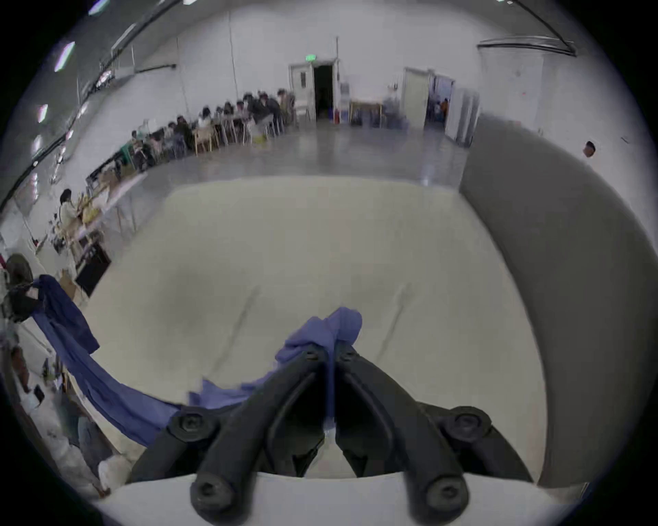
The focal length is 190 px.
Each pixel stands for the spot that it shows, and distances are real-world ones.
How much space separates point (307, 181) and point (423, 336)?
978mm

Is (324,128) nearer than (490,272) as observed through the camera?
No

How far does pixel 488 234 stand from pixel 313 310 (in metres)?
0.84

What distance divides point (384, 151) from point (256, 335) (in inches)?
156.68

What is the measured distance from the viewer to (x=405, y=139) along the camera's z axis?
450.8cm

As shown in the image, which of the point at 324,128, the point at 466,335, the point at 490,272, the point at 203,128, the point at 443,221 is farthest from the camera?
the point at 324,128

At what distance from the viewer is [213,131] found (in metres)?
3.70

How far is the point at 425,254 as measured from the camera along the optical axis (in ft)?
2.14

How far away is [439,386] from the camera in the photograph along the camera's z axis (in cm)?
36.1

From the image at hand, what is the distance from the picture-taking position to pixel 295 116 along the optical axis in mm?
4465

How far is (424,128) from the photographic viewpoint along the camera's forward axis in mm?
5449

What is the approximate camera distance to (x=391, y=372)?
40.0 cm

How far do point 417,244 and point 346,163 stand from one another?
2.52 metres

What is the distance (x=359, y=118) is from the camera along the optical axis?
4834mm

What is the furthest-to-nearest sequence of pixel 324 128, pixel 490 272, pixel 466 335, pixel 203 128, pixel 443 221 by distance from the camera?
1. pixel 324 128
2. pixel 203 128
3. pixel 443 221
4. pixel 490 272
5. pixel 466 335

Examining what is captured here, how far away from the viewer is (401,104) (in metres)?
4.64

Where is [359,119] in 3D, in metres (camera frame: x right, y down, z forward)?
(0.925, -4.384, 4.851)

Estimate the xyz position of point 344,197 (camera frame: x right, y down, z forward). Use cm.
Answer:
(7.5, -32.5, 92.5)

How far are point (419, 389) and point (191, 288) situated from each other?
2.444ft

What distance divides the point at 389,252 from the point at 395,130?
5934mm

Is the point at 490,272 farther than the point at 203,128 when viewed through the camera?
No

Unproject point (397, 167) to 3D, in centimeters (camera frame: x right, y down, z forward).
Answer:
(106.3, -148.3, 268.6)

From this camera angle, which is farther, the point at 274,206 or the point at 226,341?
the point at 274,206
